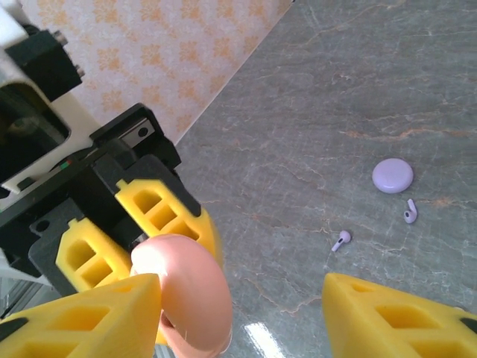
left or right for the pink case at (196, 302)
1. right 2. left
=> 2.
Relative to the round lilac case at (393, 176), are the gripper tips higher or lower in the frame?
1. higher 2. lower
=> 2.
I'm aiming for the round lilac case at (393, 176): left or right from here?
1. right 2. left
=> 1.
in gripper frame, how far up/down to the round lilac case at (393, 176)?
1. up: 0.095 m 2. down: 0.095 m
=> 2.
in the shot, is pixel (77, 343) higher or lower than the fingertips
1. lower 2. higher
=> 1.
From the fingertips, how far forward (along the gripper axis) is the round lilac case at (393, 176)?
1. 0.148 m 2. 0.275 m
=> 2.
